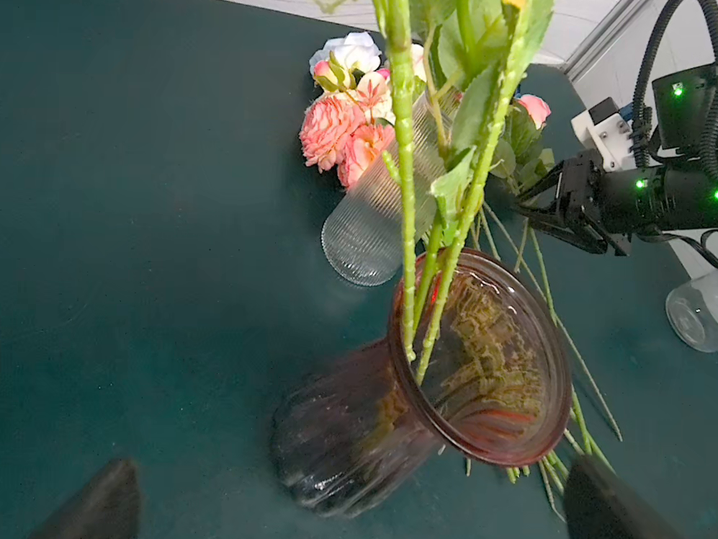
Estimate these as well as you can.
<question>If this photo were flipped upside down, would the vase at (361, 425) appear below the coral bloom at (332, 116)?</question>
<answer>No.</answer>
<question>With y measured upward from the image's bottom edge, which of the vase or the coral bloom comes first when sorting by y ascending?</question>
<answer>The vase.</answer>
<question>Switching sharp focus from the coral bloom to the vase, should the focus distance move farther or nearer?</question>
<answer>Nearer.</answer>
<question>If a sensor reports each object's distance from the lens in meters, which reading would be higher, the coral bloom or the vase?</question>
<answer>The coral bloom.</answer>
